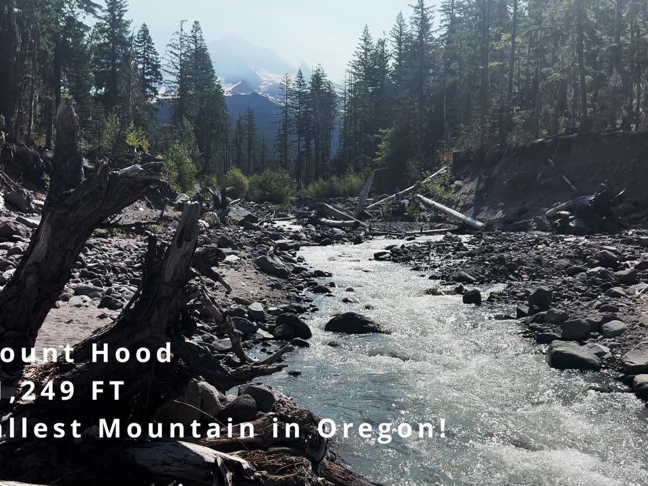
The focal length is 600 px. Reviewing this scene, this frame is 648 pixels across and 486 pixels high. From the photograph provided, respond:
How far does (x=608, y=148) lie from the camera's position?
28.1m

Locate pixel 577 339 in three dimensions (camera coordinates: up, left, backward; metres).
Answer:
(-1.75, -4.61, -10.95)

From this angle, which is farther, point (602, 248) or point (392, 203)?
point (392, 203)

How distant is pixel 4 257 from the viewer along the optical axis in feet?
40.8

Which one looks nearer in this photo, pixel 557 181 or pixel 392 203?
pixel 557 181

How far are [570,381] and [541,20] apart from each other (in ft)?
119

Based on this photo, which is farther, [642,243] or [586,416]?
[642,243]

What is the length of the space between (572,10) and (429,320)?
2582 centimetres

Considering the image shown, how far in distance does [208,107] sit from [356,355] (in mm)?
65302

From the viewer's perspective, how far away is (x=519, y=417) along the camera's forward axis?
8.07m

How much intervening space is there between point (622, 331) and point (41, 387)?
31.6ft

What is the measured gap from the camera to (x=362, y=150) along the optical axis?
7276 cm

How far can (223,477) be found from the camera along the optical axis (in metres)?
4.22

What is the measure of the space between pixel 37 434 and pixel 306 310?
9.52 metres

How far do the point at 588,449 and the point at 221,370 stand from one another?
474 centimetres

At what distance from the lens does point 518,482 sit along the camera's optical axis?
6.46 m

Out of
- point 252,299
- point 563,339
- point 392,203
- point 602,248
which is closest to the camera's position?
point 563,339

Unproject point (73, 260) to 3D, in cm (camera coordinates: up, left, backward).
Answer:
(-16, 226, -536)

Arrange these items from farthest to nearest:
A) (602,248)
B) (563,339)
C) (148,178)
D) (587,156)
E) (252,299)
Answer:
(587,156), (602,248), (252,299), (563,339), (148,178)

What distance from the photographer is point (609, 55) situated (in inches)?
1465

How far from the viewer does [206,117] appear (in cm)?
7206

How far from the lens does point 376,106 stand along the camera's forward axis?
7222 cm

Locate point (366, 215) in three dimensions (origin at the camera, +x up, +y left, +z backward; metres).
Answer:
(1.67, -2.60, -36.41)
